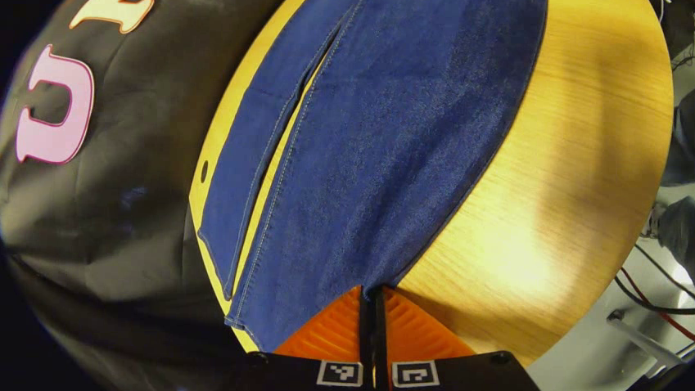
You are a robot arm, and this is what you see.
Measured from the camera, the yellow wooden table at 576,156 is 8.4 cm away.
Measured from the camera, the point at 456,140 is 12.9 cm away.
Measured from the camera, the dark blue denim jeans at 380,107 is 17.4 cm away.
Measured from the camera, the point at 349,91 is 20.4 cm away.
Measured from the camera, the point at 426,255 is 13.7 cm away.
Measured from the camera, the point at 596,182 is 7.6 cm away.
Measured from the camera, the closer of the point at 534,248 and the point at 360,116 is the point at 534,248.
